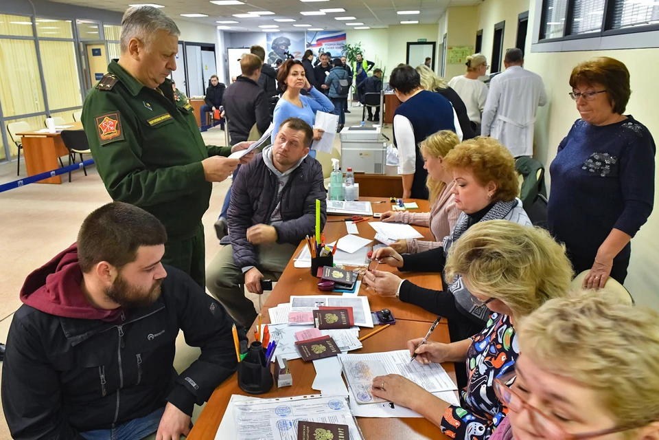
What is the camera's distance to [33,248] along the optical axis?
429 cm

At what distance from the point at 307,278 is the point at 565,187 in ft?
4.47

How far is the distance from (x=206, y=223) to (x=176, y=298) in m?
3.69

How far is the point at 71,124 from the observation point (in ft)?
24.3

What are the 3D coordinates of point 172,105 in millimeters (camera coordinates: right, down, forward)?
(-707, -515, 2057)

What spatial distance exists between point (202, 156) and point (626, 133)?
6.39ft

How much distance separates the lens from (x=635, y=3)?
9.40 ft

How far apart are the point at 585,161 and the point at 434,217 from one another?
30.0 inches

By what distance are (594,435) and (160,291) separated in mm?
1177

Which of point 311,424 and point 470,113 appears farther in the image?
point 470,113

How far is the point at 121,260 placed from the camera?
1.27 meters

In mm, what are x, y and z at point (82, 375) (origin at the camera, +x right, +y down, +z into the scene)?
(-716, 450, 1320)

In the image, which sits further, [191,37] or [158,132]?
[191,37]

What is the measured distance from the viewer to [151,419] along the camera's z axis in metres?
1.46

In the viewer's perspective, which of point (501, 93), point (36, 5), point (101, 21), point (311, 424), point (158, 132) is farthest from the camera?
point (101, 21)

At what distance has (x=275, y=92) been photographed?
743cm

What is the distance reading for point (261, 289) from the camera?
248 centimetres

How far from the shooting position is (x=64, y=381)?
1.31 m

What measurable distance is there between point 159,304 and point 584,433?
3.91 feet

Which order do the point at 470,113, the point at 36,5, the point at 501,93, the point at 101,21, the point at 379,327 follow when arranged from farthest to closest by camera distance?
the point at 101,21
the point at 36,5
the point at 470,113
the point at 501,93
the point at 379,327

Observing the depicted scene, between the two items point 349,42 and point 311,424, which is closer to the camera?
point 311,424

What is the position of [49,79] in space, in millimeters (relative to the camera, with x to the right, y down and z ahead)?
(-5606, -2813, 9141)

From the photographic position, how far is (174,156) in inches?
79.0
